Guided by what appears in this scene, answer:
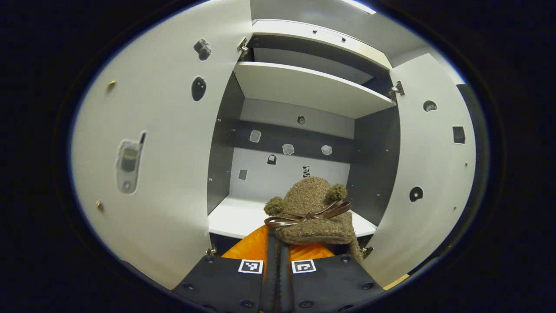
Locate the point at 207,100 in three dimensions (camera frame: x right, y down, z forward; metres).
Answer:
(-0.155, -0.147, 0.256)

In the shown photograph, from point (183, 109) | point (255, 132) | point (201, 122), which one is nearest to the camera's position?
point (183, 109)

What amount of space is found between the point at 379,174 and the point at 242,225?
0.594 metres

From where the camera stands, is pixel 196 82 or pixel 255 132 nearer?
pixel 196 82

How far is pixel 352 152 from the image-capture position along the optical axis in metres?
0.720

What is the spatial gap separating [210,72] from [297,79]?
0.981 feet

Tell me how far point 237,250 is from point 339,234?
0.260 ft

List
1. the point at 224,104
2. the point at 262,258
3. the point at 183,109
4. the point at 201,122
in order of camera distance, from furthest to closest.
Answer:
the point at 224,104 → the point at 201,122 → the point at 183,109 → the point at 262,258

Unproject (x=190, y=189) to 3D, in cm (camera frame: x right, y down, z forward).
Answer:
(-18.8, 7.6, 25.3)

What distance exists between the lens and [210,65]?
0.202 meters

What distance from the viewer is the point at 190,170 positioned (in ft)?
0.804

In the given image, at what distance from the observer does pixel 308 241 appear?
0.292 ft

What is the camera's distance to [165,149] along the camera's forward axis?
158 millimetres

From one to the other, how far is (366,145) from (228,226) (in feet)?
2.366

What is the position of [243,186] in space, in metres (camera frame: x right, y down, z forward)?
(-0.175, 0.157, 0.677)

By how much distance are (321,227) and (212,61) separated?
355mm

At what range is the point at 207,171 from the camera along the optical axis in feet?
1.099

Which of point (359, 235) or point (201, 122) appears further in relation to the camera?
point (359, 235)

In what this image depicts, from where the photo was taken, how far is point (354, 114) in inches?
24.81

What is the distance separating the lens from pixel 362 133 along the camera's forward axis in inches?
24.88

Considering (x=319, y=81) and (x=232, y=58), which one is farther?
(x=319, y=81)

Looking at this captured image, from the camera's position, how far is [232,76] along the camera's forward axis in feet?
1.202

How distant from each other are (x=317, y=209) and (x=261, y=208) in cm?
51.0
